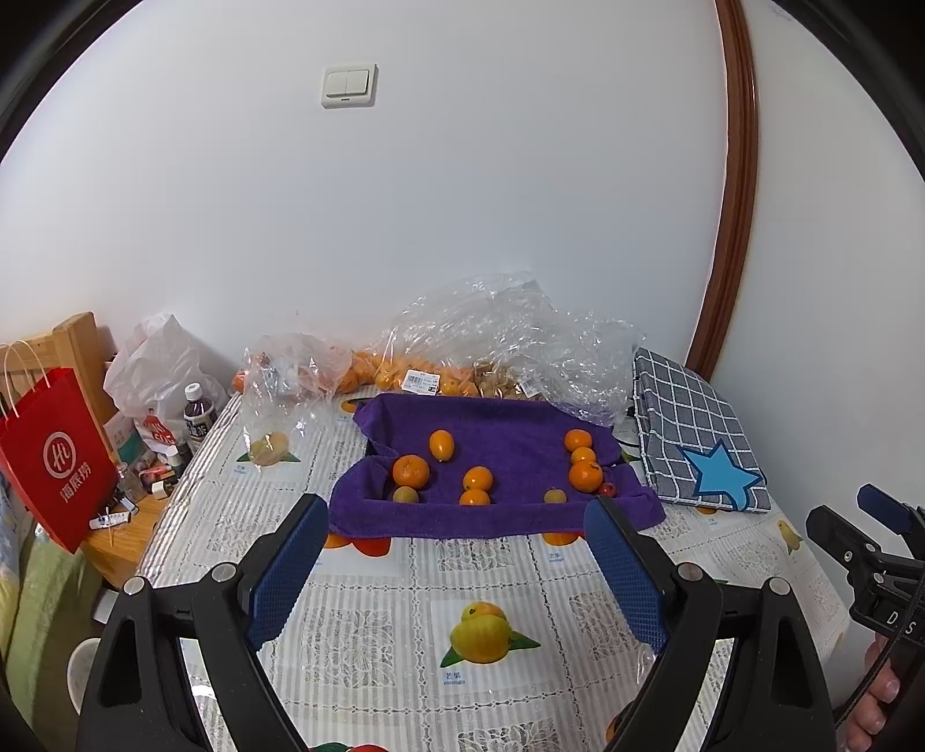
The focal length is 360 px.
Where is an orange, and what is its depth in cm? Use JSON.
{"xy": [409, 471], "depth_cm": 38.8}
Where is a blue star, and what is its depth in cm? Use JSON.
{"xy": [717, 474], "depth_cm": 43.2}
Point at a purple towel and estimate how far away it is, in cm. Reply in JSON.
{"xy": [512, 437], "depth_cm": 49.9}
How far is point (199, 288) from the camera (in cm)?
54.0
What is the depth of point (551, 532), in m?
0.37
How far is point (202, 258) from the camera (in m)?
0.51
